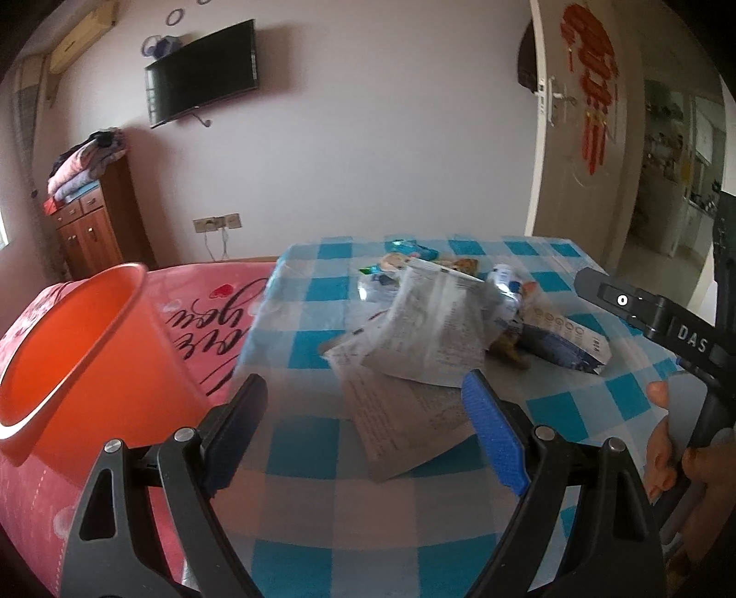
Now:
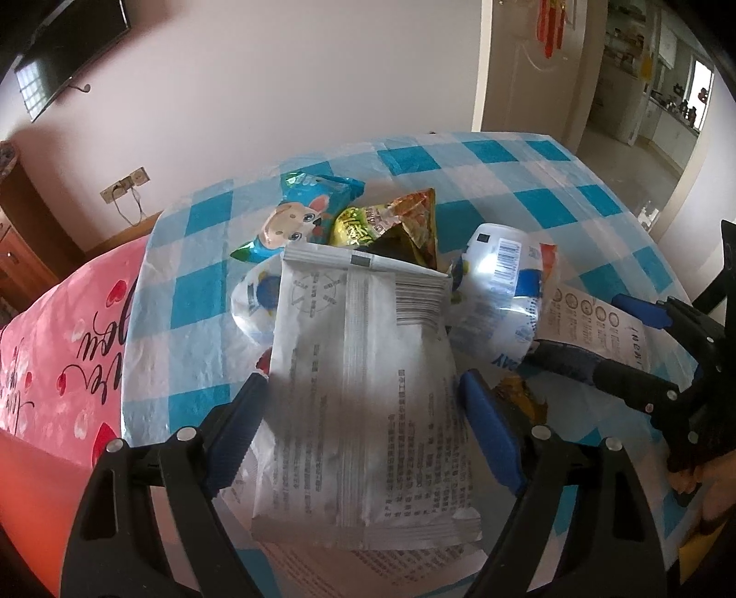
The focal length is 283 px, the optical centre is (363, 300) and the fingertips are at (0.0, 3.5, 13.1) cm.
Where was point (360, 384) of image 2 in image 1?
[436, 305]
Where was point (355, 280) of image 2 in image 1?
[440, 274]
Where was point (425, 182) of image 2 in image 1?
[474, 258]
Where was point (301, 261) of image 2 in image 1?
[413, 266]
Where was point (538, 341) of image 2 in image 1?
[523, 324]
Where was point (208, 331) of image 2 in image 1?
[334, 306]
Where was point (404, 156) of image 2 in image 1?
[464, 245]
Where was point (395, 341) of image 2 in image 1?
[454, 293]
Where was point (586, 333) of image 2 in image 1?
[556, 331]
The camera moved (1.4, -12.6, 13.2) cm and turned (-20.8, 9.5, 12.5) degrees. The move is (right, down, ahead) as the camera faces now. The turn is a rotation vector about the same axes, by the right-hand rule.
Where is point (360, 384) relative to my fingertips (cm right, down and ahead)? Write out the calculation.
In image 1: (436, 305)
Lens distortion: small
With the camera's turn undone = (436, 305) rotated by (20.8, -9.5, -12.5) degrees = (379, 188)
Shift in y = 188 - 384 = -196 px
Pixels from centre = 188 - 300 = -112 px
Depth = (focal length * move down - pixels from centre * move ahead) / shift = (283 * (-12.6) - (-112) * 13.2) / (-196) = (-3565.8 - (-1478.4)) / (-196) = -2087.4 / (-196) = 10.7 cm
Right of the camera = (x - centre x) * depth / focal length = (360 - 363) * 10.7 / 283 = -0.1 cm
Down from the camera = (y - centre y) * depth / focal length = (384 - 300) * 10.7 / 283 = 3.2 cm
Offset = (right, down, depth) - fingertips = (-0.1, 3.2, 10.7) - (0.0, 3.5, 13.1) = (-0.1, -0.3, -2.4) cm
Between the fingers? yes
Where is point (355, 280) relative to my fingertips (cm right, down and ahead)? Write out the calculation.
In image 1: (440, 274)
Lens distortion: small
With the camera's turn undone = (440, 274) rotated by (20.8, -9.5, -12.5) degrees = (377, 152)
Shift in y = 152 - 280 = -128 px
Pixels from centre = 152 - 300 = -148 px
Depth = (focal length * move down - pixels from centre * move ahead) / shift = (283 * (-12.6) - (-148) * 13.2) / (-128) = (-3565.8 - (-1953.6)) / (-128) = -1612.2 / (-128) = 12.6 cm
Right of the camera = (x - centre x) * depth / focal length = (355 - 363) * 12.6 / 283 = -0.4 cm
Down from the camera = (y - centre y) * depth / focal length = (280 - 300) * 12.6 / 283 = -0.9 cm
Offset = (right, down, depth) - fingertips = (-0.4, -0.9, 12.6) - (0.0, 3.5, 13.1) = (-0.4, -4.4, -0.5) cm
Between the fingers? no
